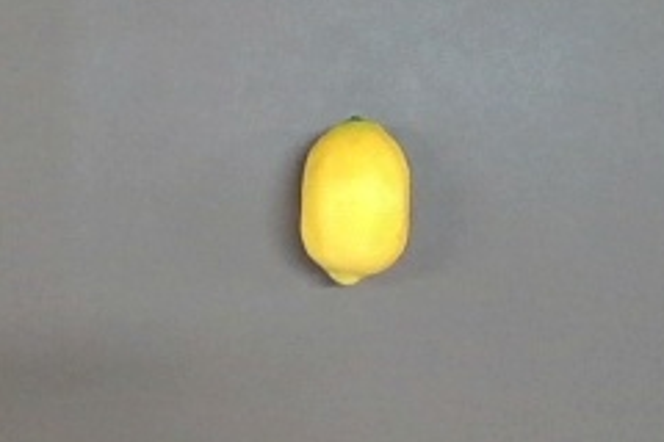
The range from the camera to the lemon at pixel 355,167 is 22.6 inches.
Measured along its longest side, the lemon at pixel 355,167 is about 3.6 inches.
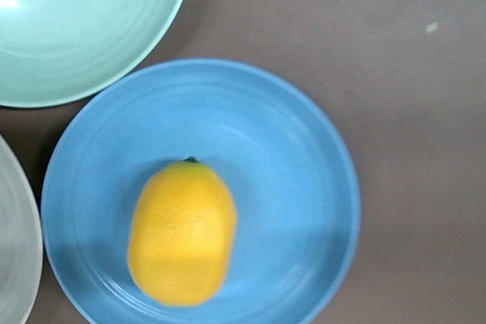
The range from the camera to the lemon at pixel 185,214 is 9.9 inches.
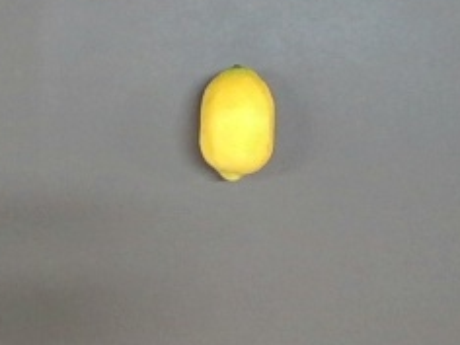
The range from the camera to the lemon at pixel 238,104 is 23.2 inches.
